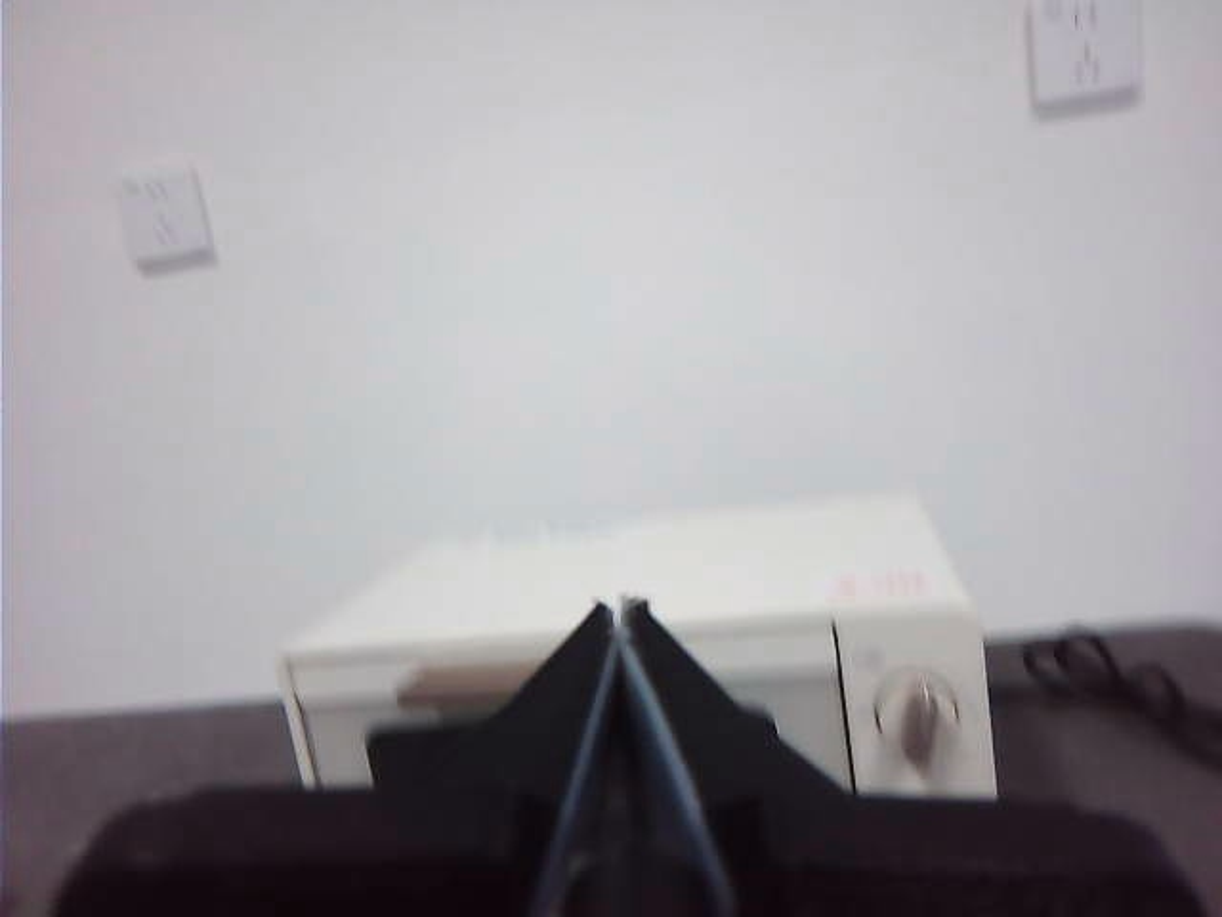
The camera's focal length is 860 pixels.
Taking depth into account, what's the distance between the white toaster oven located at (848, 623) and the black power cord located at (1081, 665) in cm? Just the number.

40.2

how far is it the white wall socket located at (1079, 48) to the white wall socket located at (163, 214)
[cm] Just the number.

84.4

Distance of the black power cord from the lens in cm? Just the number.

70.1

